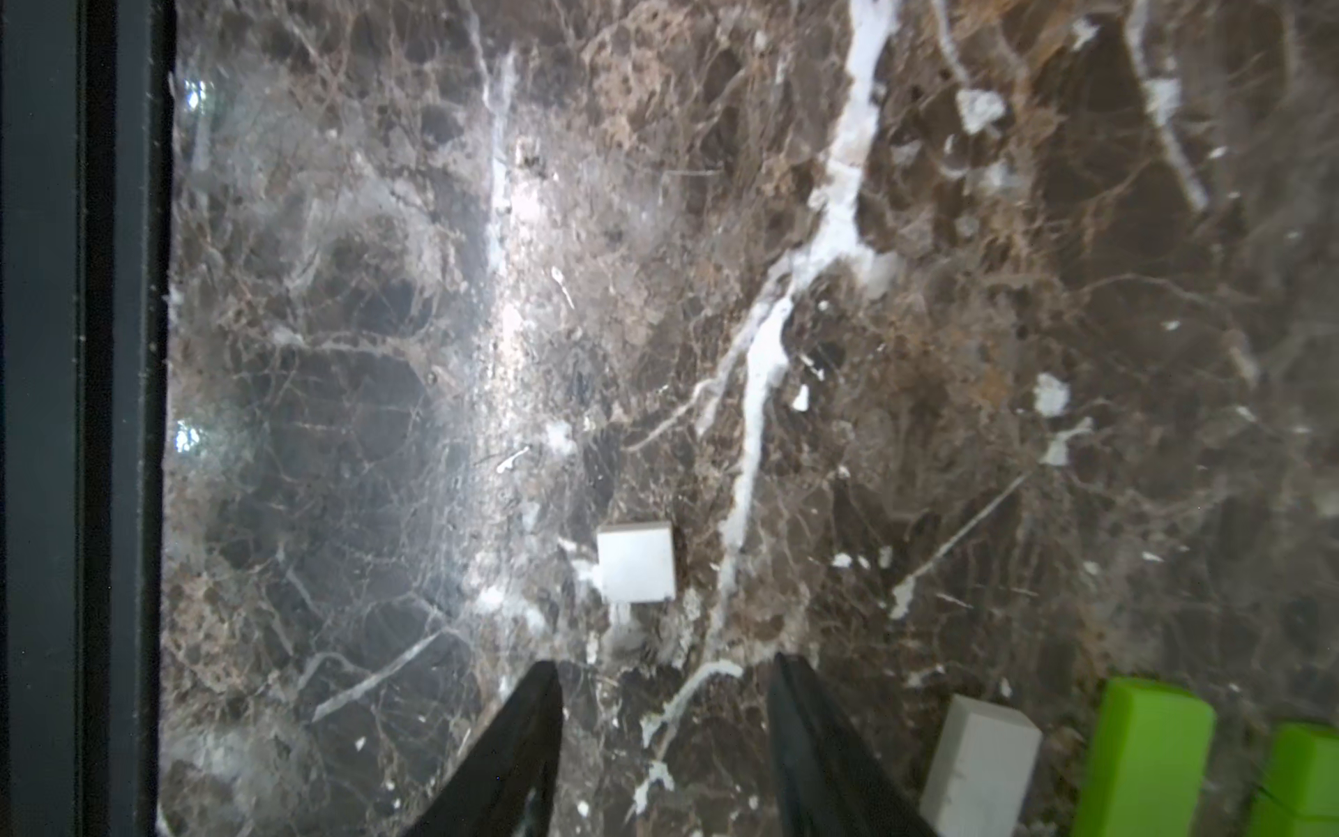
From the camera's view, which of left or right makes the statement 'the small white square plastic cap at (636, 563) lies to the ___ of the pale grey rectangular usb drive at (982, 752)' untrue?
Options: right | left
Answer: right
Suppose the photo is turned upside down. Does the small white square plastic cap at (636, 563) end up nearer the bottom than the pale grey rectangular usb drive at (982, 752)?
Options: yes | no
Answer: yes
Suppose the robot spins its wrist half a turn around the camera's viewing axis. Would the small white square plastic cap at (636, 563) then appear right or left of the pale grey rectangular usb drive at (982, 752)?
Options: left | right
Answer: right
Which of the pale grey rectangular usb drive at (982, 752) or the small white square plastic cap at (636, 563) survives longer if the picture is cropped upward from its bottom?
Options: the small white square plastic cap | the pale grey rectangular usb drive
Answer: the small white square plastic cap
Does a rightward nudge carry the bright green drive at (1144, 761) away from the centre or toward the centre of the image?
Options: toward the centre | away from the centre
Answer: away from the centre
